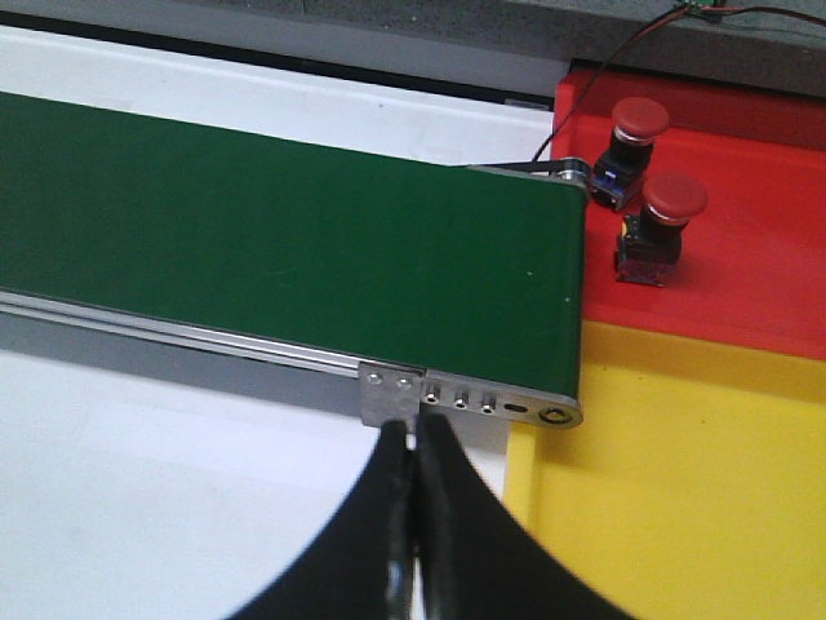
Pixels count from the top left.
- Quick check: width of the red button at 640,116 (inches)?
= 1.4
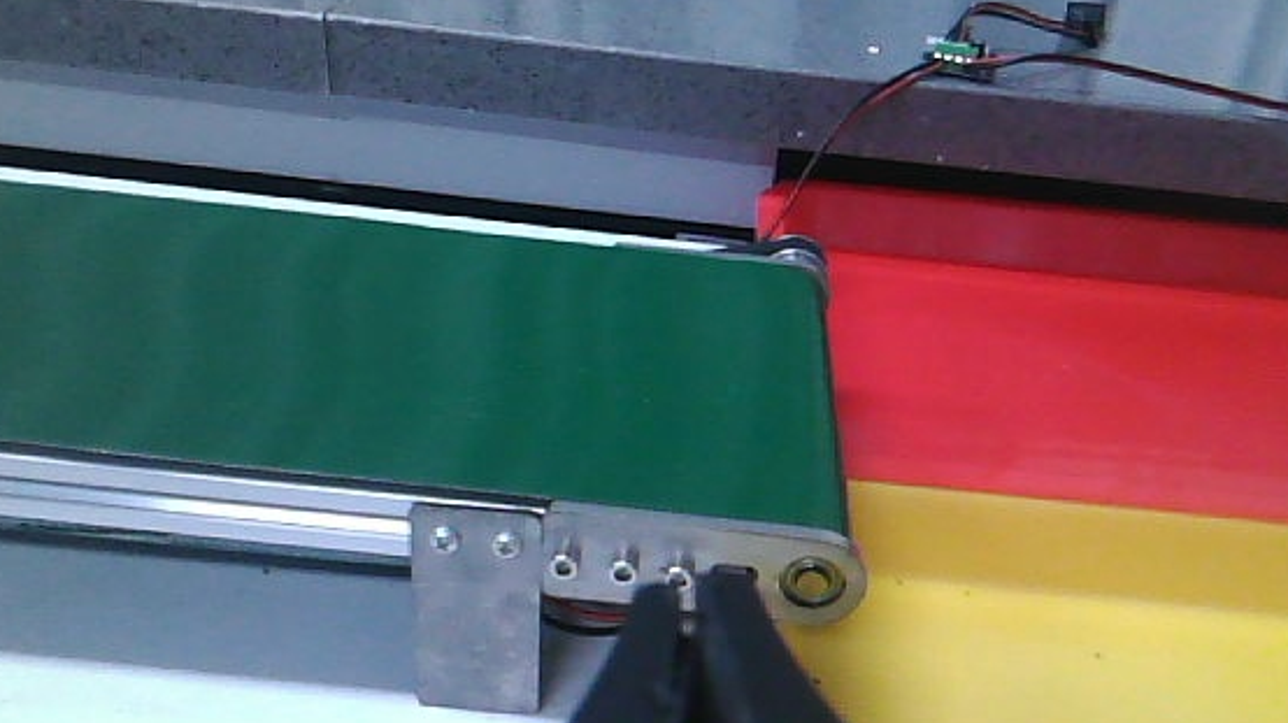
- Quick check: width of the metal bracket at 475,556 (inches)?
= 1.3
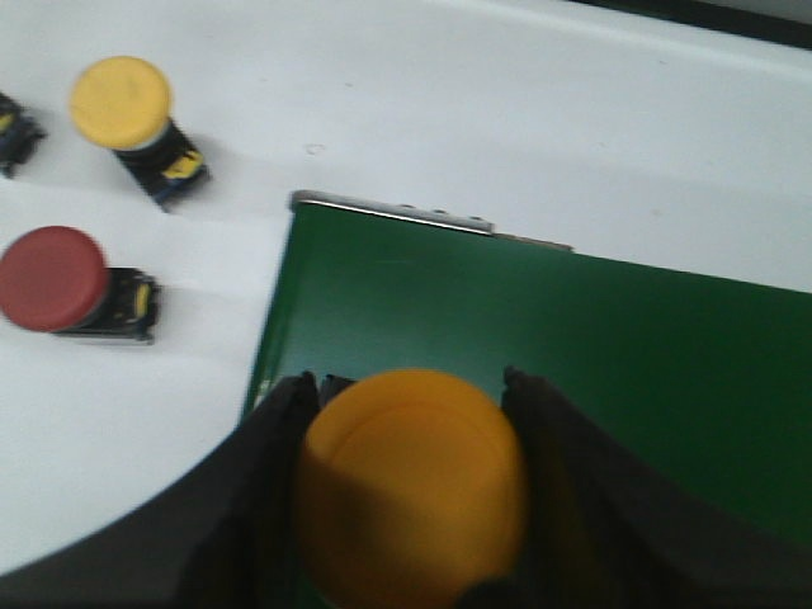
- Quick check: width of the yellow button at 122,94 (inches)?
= 1.4
